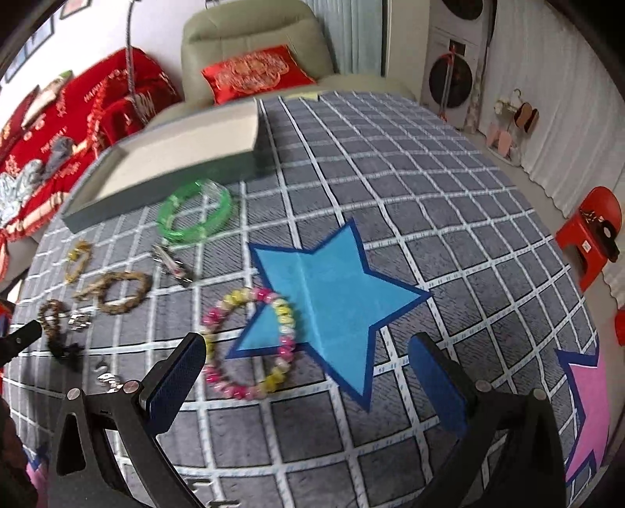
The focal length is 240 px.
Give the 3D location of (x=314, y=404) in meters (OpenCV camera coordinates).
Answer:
(0.005, 0.075, 0.116)

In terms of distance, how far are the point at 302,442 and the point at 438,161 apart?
0.315 metres

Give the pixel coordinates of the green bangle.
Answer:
[195, 213]

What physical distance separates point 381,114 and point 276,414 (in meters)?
0.436

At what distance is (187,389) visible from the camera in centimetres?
8.2

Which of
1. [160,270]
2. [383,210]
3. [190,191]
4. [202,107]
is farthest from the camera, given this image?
[202,107]

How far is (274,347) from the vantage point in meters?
0.136

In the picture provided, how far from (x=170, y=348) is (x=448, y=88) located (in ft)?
5.750

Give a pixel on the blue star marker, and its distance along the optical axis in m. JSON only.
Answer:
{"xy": [332, 296], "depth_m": 0.154}

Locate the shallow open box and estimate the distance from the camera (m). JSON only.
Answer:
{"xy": [175, 156], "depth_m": 0.281}

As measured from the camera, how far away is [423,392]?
11.4cm

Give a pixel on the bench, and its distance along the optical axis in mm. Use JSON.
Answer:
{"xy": [429, 203], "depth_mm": 201}

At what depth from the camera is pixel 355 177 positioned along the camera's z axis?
225 millimetres

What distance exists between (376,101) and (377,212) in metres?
0.351

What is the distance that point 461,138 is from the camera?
29.4cm

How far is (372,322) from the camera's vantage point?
0.142 meters

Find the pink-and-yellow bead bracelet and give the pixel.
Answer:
(250, 344)

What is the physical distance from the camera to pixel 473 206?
20.0cm

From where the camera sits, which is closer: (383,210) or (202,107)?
(383,210)

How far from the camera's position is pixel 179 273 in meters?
0.164

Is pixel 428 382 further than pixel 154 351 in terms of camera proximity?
No

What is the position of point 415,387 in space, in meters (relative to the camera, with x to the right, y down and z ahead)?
(0.063, 0.070, 0.116)
